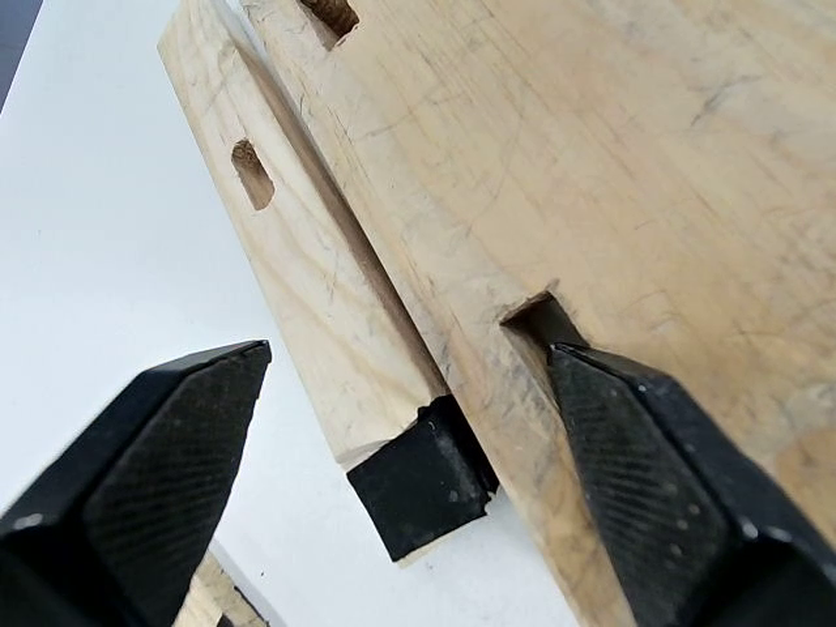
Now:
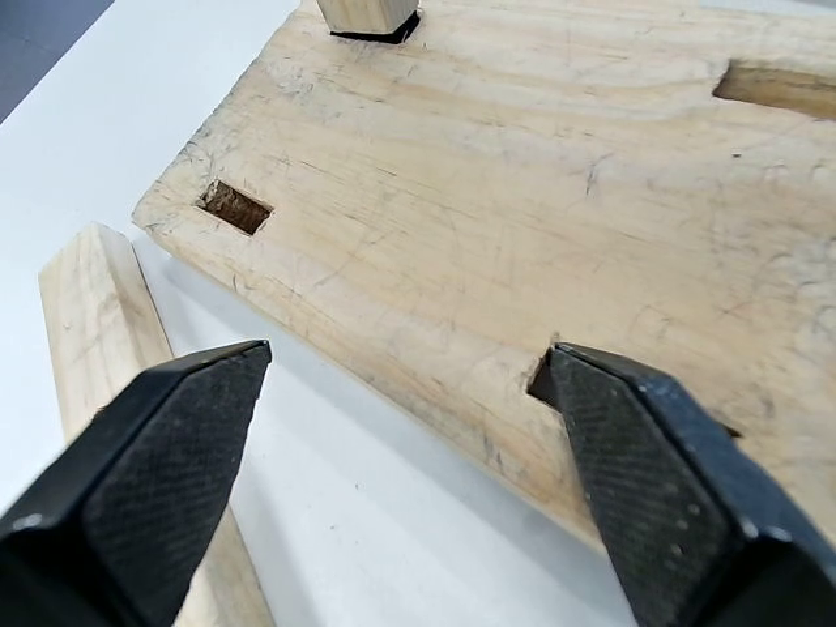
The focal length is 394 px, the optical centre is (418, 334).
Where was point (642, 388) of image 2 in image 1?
on the gripper
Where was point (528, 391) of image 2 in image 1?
moved
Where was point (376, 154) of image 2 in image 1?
out of view
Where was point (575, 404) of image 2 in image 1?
on the gripper
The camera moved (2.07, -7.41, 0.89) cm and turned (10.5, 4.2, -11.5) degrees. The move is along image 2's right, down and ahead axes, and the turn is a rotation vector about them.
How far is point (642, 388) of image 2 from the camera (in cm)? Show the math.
Match in image 1: it moves with the camera, so can't triangulate
Estimated depth ≈ 6.5 cm
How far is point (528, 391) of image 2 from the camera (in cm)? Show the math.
Match in image 1: it moved, so can't triangulate
Estimated depth ≈ 9.6 cm
